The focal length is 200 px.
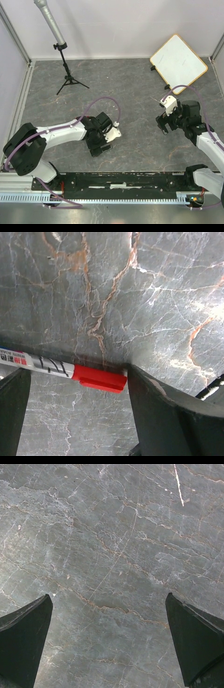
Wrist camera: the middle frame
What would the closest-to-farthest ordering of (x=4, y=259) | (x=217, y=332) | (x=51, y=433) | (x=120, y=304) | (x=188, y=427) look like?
(x=188, y=427), (x=4, y=259), (x=120, y=304), (x=217, y=332), (x=51, y=433)

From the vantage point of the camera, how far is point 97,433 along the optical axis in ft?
0.697

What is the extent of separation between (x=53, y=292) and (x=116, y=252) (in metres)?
0.039

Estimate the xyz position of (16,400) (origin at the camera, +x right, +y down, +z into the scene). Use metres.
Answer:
(-0.054, 0.032, 0.108)

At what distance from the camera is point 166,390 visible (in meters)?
0.101

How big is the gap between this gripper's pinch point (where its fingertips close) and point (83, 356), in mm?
13

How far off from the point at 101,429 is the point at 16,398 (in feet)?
0.405

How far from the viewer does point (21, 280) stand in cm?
10.1

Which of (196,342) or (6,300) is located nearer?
(6,300)

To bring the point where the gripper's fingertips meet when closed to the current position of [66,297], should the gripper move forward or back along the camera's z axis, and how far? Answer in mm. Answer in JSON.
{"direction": "back", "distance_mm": 35}

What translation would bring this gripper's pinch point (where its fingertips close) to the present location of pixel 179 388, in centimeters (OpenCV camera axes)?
(8.0, 1.8, 3.0)

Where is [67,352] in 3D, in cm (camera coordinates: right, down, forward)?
(-3.1, 0.6, 13.7)

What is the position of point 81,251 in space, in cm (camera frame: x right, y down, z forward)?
(-1.5, -4.5, 9.8)

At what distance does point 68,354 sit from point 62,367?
0.033 ft

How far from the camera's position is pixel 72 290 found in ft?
0.359

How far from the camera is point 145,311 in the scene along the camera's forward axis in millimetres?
125

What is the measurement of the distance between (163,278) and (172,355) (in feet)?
0.195

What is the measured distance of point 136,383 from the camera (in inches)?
4.99

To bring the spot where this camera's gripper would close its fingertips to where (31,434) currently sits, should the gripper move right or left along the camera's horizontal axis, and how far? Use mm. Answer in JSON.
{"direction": "left", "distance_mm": 60}

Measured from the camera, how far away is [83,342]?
0.438 ft

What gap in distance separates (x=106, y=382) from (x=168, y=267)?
0.280 ft

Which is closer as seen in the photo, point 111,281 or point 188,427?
point 188,427

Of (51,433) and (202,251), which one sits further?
(51,433)

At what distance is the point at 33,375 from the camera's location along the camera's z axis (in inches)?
5.81

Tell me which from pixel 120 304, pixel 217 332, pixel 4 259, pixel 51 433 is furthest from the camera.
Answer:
pixel 51 433

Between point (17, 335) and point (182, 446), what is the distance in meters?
0.106

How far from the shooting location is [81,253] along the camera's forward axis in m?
0.098
